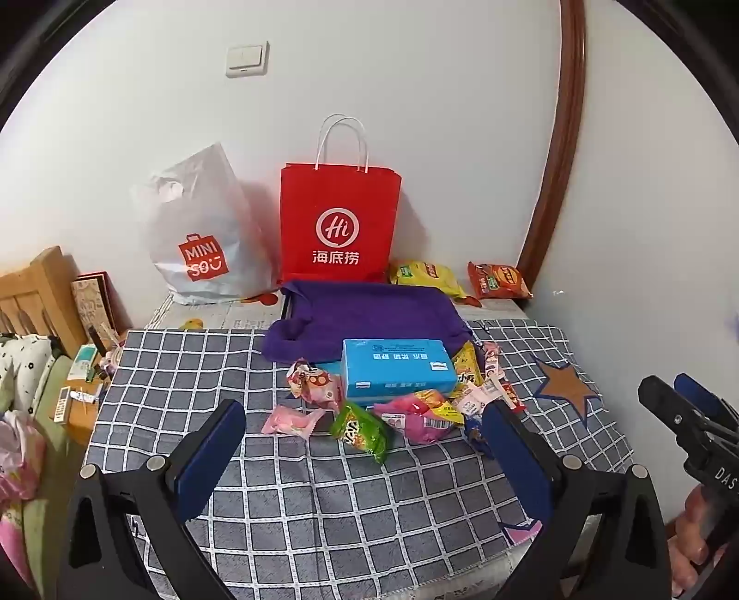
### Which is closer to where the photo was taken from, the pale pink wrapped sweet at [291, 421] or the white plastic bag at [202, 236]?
the pale pink wrapped sweet

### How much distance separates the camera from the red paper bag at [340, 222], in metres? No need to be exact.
0.53 metres

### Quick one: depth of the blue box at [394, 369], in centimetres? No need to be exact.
37 centimetres

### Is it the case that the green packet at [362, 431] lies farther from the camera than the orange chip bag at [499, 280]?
no

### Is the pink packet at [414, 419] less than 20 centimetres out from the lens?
no

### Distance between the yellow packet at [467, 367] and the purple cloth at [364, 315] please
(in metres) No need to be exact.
0.23 metres

